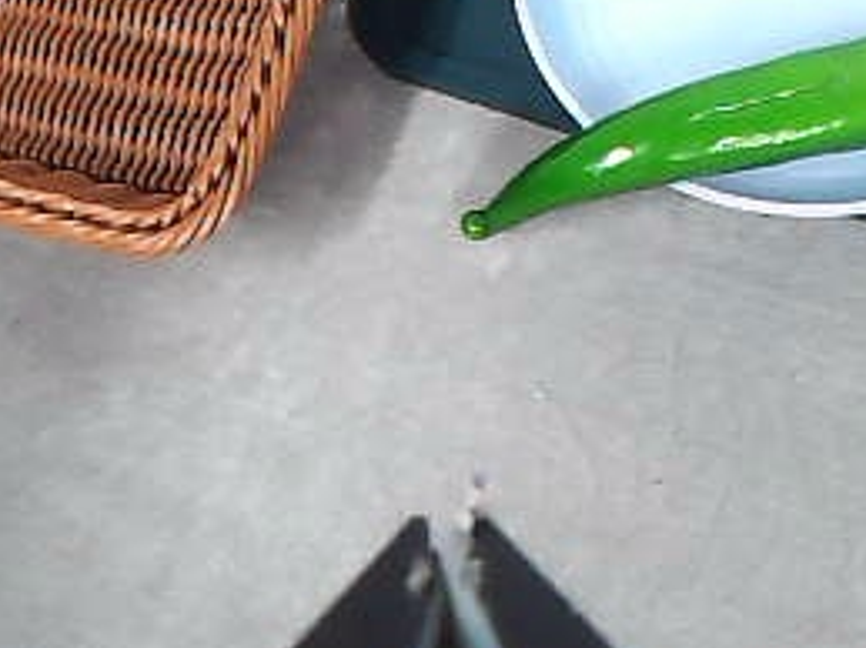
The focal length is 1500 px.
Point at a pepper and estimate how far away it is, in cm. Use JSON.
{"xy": [757, 125], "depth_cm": 42.4}
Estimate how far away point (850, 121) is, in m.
0.422
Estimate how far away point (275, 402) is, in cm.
49.2
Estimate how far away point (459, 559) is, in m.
0.128
